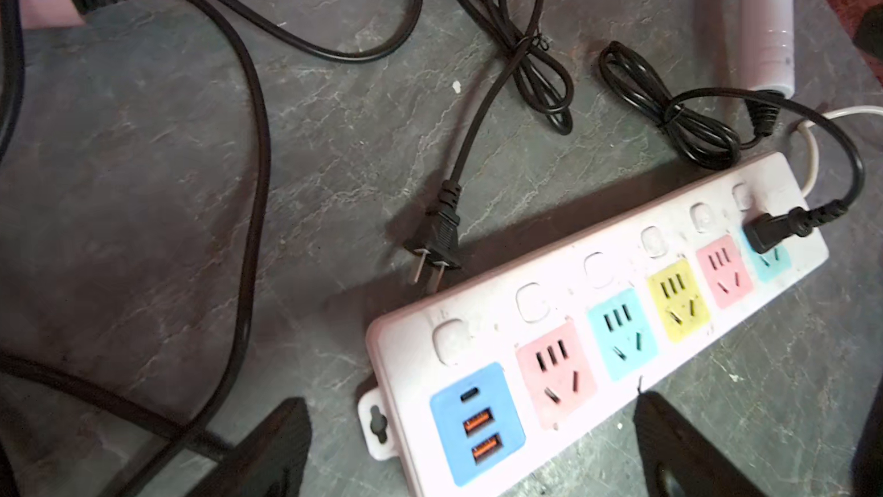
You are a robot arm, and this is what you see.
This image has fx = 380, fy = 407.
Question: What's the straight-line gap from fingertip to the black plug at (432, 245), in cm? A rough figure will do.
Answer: Around 9 centimeters to the black plug at (432, 245).

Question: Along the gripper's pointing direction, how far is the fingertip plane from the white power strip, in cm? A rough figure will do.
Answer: The white power strip is 7 centimeters ahead.

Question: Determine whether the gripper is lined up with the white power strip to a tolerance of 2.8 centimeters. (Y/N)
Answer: N

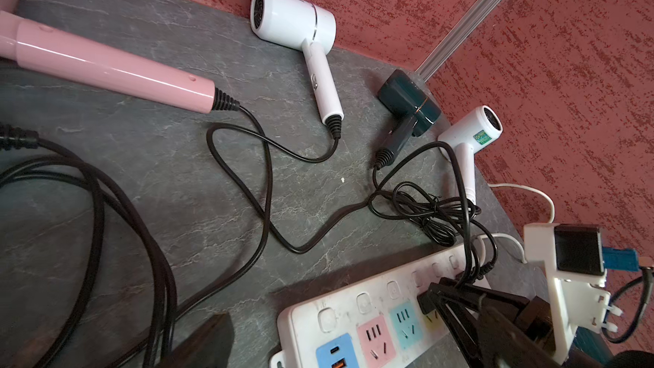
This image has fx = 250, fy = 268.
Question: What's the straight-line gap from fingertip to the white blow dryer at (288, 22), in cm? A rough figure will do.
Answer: Around 39 centimeters to the white blow dryer at (288, 22).

